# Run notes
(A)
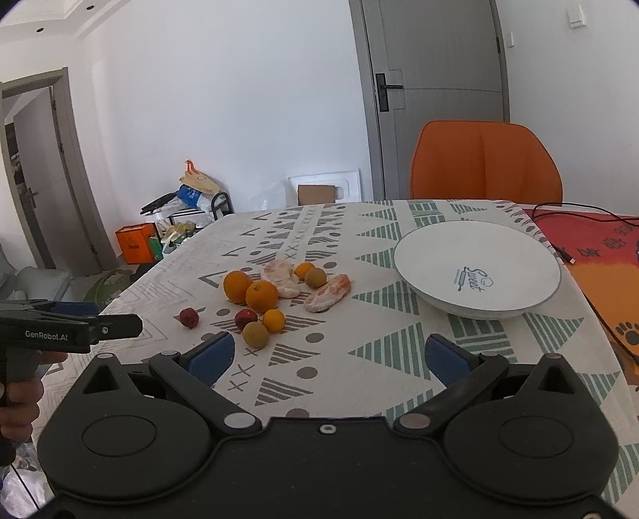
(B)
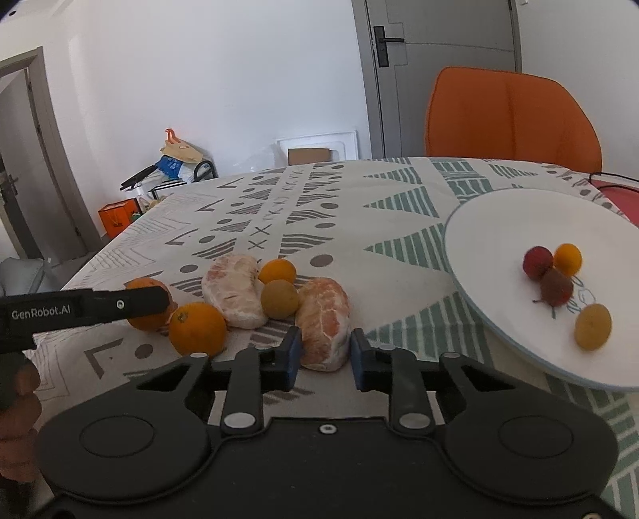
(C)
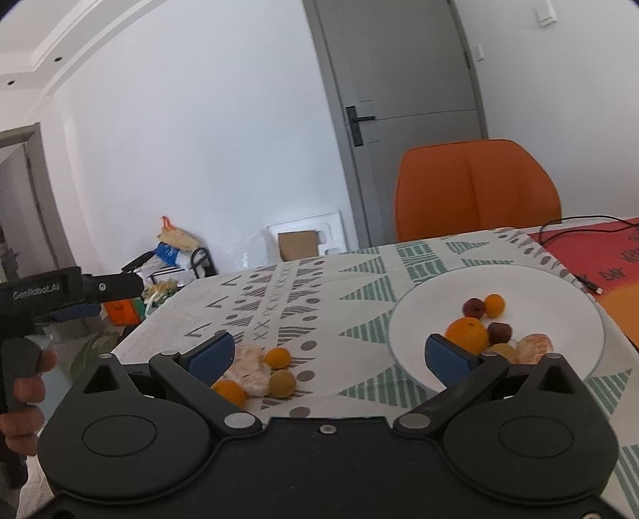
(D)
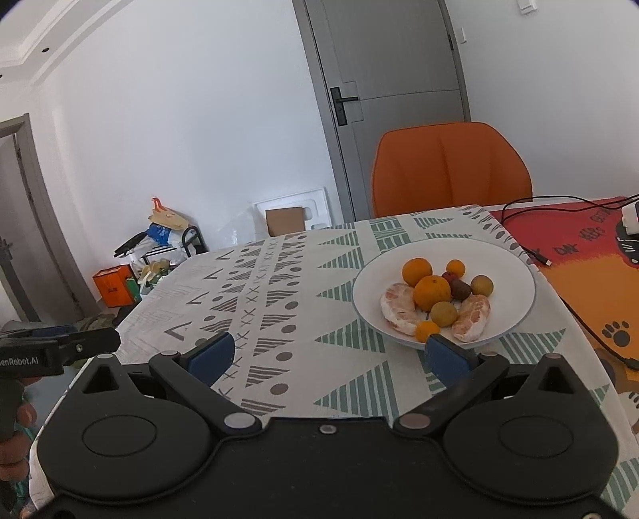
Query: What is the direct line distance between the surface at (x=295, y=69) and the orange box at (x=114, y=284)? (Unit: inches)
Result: 84.9 inches
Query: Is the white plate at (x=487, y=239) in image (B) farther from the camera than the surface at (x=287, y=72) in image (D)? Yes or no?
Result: no
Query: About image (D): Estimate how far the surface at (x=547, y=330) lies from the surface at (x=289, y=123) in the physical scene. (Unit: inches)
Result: 66.4 inches
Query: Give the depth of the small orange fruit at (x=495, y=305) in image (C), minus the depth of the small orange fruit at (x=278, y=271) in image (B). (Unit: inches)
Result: 2.2 inches
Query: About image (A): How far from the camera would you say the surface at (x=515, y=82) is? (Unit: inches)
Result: 46.2 inches
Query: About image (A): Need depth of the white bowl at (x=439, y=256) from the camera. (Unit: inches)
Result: 14.8 inches
